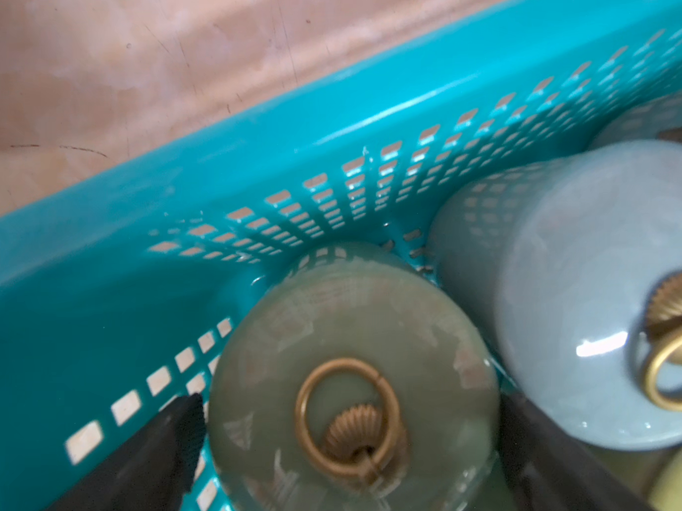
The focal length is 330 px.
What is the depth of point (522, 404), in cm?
8.9
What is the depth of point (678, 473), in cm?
9.5
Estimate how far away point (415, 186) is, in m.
0.13
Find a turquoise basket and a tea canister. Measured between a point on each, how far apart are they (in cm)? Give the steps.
Turquoise basket: at (72, 318), depth ≈ 8.9 cm
Tea canister: at (356, 390), depth ≈ 7.9 cm
Gap in the image plane ≈ 7.7 cm
Depth gap = 8.9 - 7.9 = 1.0 cm
Distance = √(gap in the image plane² + depth gap²) = √(7.7² + 1.0²) = 7.8 cm
